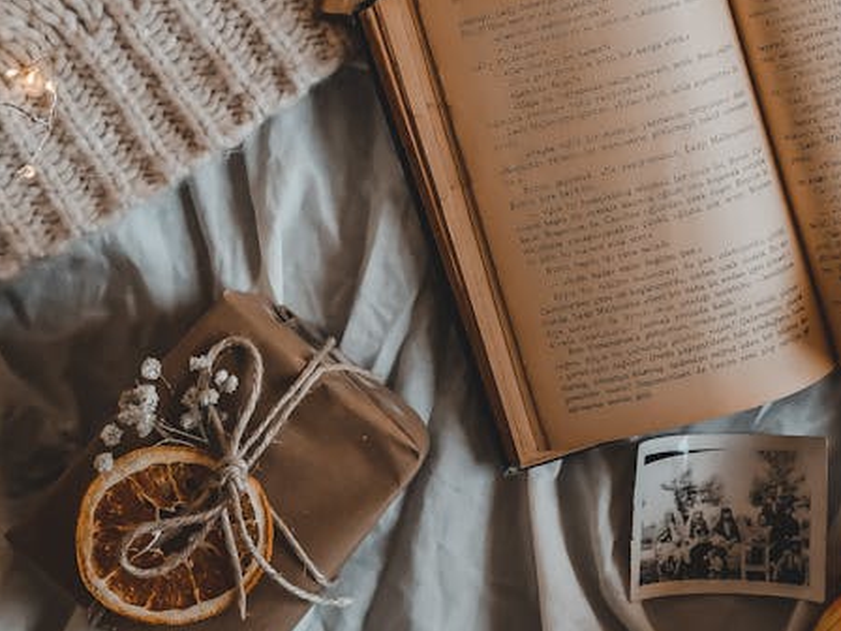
Do you know how wide the twine bow at (235, 476) is in centimetres? Say it as you would aloud.
eight centimetres

I want to know how far the open book at (742, 124) is from the camera. Measure in centimetres. Say it as you would aloud.
seventy-one centimetres

Give the depth of the twine bow at (235, 476) relative to the camera. Measure in centimetres. Say it as you would aloud.
sixty-four centimetres

distance the twine bow at (235, 476) and the book page at (626, 183)
Measure in centimetres. Say it as you would aloud.
eighteen centimetres

